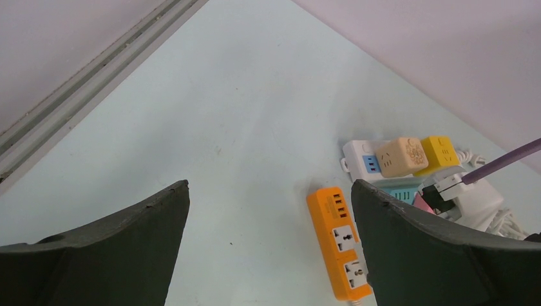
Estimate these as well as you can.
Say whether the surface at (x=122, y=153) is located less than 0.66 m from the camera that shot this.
Yes.

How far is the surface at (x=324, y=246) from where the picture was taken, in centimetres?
I'd say 40.6 cm.

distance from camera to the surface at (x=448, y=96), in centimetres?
Approximately 73.0 cm.

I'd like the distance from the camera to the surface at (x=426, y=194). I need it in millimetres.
Looks like 234 mm.

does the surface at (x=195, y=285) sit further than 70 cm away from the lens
No.

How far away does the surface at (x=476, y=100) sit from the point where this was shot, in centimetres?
I'd estimate 71.1 cm.

